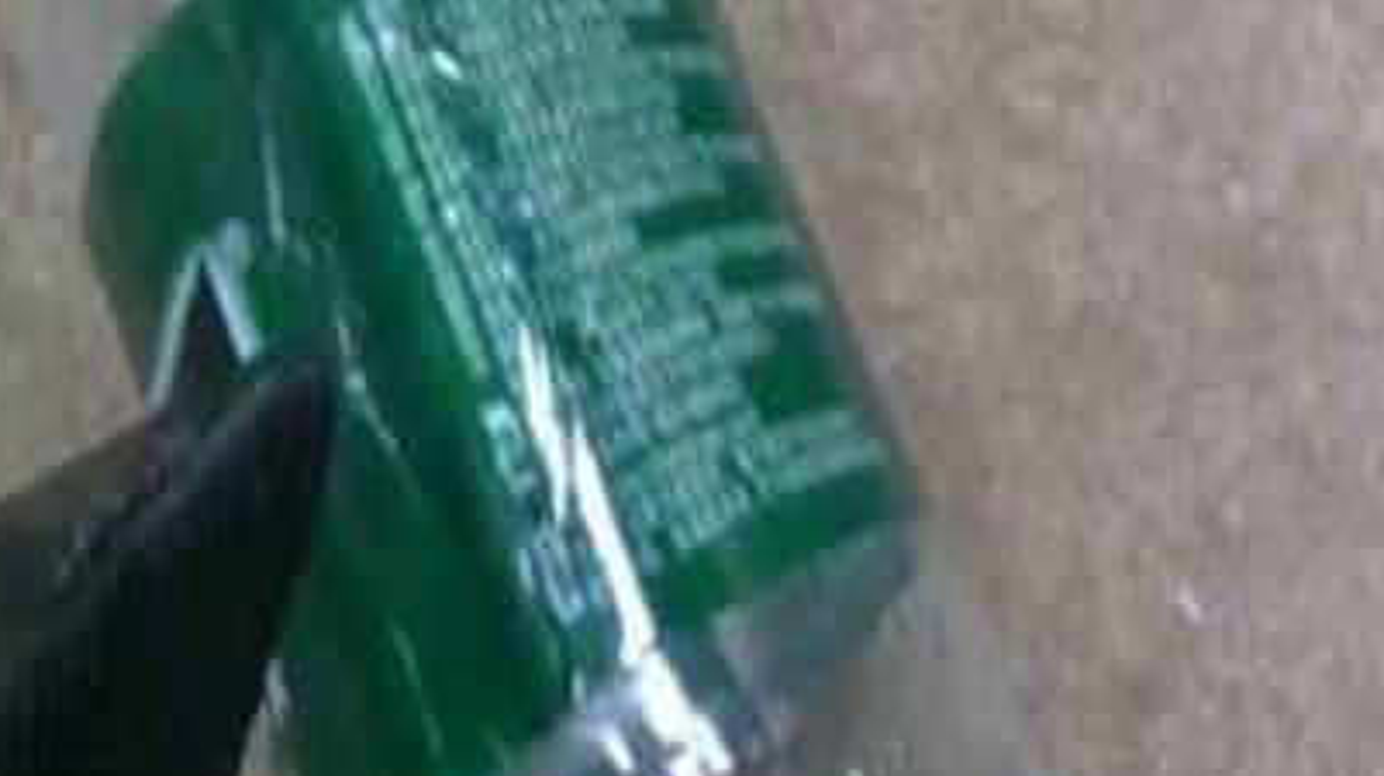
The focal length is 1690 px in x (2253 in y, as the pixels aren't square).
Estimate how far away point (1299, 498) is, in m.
0.24
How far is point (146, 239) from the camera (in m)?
0.14
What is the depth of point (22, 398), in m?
0.18
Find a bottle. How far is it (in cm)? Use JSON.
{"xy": [647, 722], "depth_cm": 13.2}
